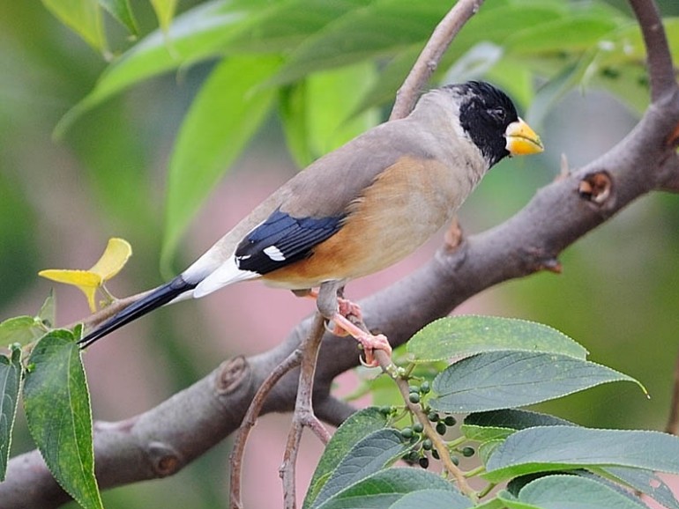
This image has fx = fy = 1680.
The nearer to the camera, of the bird and the spot at (563,33), is the bird.
The camera is separated from the spot at (336,257) by 63 centimetres.
In camera coordinates, the spot at (376,168) has a depth of 64 centimetres.
